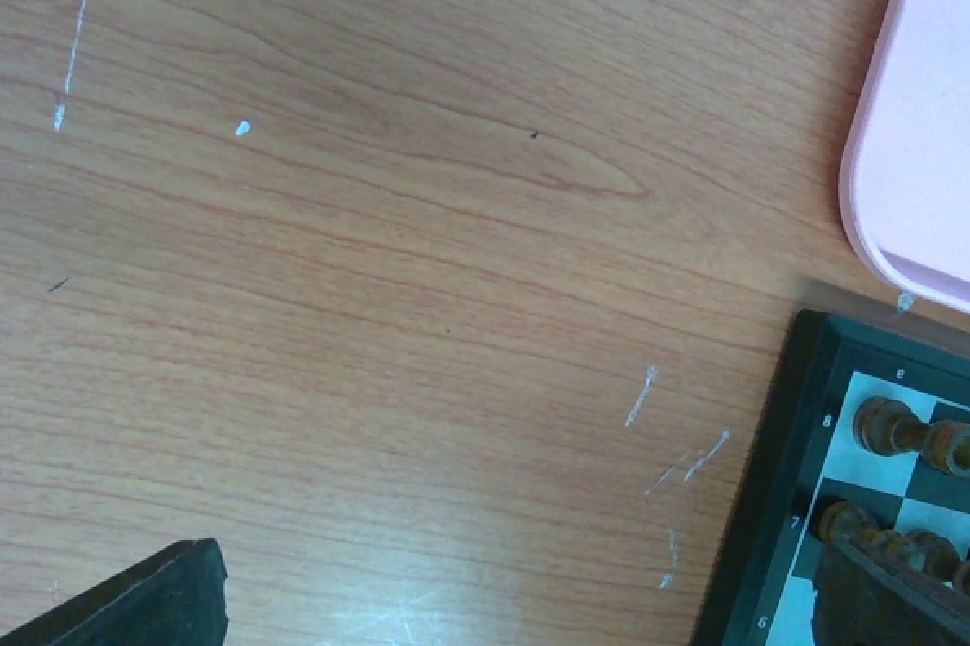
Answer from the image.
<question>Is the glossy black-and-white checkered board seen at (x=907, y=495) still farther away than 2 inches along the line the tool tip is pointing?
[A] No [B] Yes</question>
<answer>B</answer>
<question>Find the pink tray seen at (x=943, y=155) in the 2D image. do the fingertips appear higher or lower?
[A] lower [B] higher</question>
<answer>A</answer>
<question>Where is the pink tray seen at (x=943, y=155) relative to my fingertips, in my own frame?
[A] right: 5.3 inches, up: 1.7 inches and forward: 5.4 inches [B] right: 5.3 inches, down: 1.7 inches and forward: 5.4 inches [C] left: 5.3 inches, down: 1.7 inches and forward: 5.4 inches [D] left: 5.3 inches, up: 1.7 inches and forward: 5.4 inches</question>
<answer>A</answer>
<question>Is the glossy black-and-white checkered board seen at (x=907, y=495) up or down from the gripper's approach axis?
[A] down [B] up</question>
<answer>A</answer>
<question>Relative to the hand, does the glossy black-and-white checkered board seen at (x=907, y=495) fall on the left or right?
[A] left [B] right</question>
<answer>B</answer>
